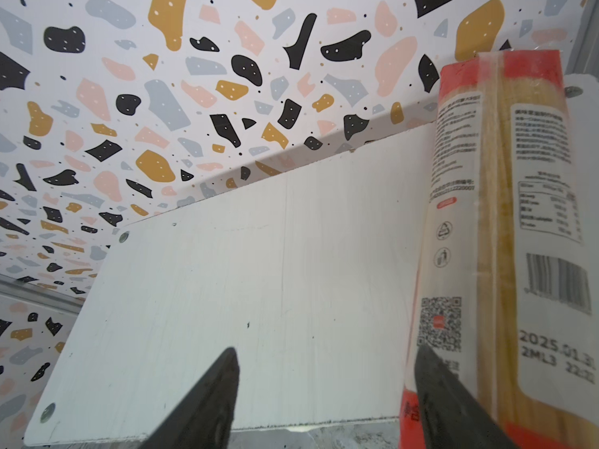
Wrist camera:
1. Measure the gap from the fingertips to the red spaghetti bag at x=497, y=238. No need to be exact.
The red spaghetti bag at x=497, y=238 is 10 cm away.
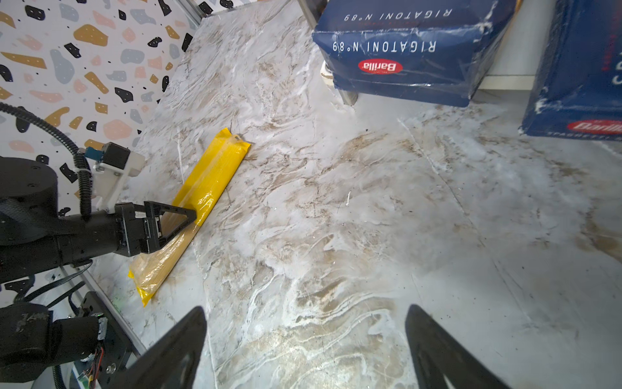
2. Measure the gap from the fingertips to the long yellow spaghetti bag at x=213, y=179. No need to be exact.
The long yellow spaghetti bag at x=213, y=179 is 33 cm away.
